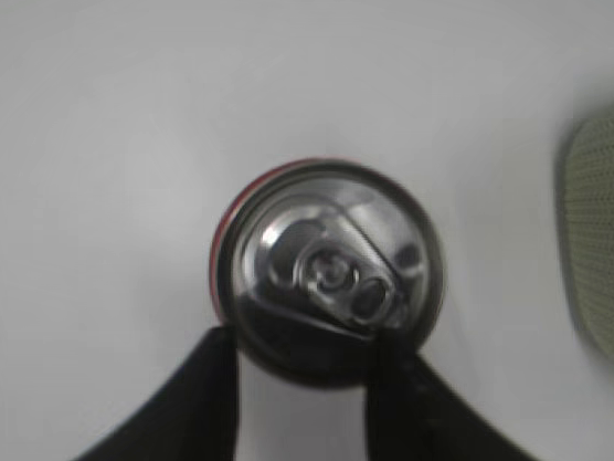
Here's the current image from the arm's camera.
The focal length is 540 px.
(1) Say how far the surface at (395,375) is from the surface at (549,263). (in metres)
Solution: Approximately 0.209 m.
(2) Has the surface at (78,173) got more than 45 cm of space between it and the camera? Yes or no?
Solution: No
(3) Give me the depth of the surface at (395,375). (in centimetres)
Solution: Roughly 9.7 cm from the viewpoint.
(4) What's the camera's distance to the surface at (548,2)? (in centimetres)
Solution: About 27.3 cm.
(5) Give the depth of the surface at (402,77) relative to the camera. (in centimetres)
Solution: Around 26.6 cm.
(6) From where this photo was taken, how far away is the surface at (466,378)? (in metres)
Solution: Close to 0.275 m.
